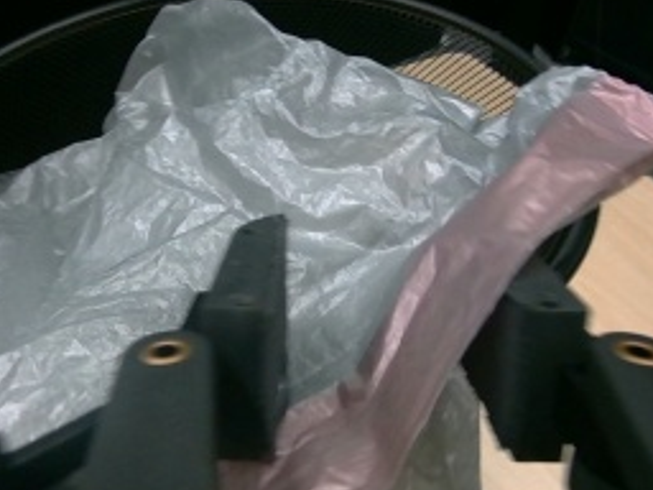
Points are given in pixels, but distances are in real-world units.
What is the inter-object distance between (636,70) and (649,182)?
1.353 metres

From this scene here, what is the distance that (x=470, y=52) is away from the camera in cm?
24.8

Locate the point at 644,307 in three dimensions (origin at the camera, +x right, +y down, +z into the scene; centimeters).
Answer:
(26.4, 5.2, 46.4)

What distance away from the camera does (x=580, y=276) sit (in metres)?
0.487

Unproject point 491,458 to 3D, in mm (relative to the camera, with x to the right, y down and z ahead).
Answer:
(111, 143, 379)

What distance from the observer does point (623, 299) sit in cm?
47.0

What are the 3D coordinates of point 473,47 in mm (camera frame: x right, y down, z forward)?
(66, -89, 246)

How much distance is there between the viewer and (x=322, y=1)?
0.267 metres

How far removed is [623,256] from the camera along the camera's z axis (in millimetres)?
504

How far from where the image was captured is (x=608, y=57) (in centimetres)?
171.3

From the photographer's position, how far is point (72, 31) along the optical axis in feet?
0.815

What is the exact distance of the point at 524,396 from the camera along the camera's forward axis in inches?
3.05

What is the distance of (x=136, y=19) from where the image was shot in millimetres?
260
